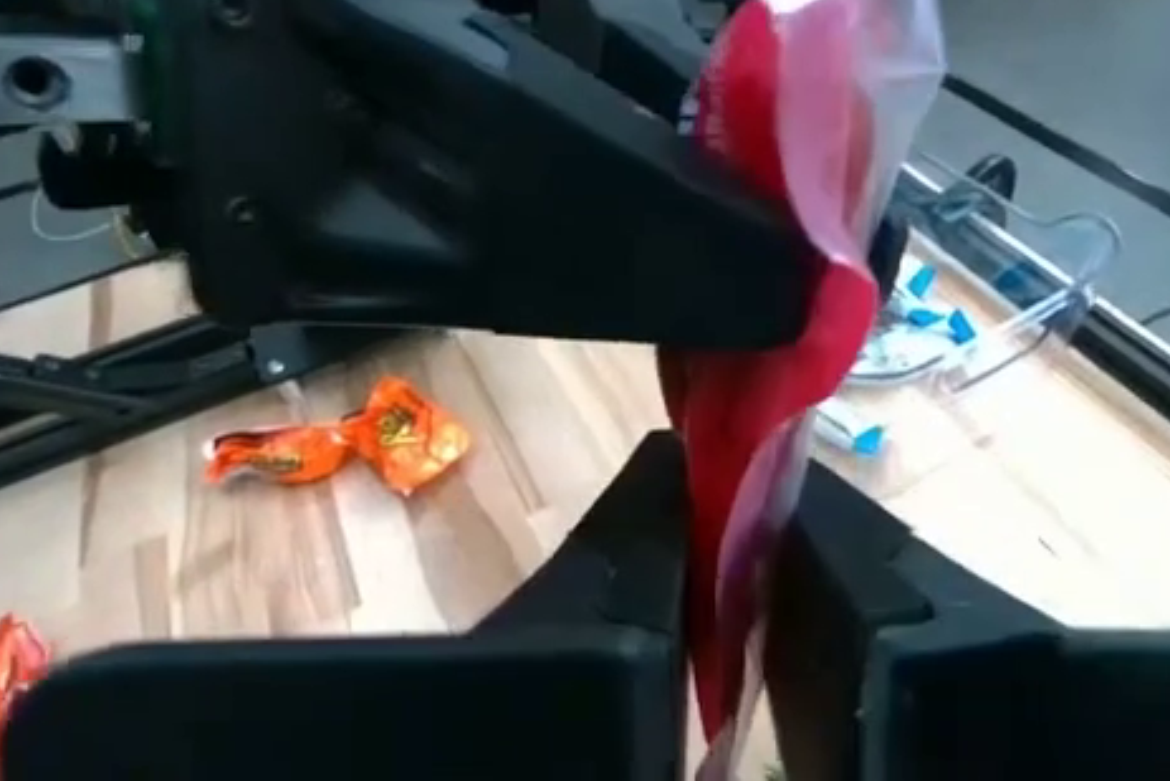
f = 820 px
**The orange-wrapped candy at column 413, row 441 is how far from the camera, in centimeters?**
43.9 cm.

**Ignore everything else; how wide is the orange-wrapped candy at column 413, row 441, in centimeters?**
4.5 cm.

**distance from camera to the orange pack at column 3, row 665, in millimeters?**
359 mm.

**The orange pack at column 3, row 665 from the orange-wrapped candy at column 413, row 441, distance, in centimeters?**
19.9 cm.

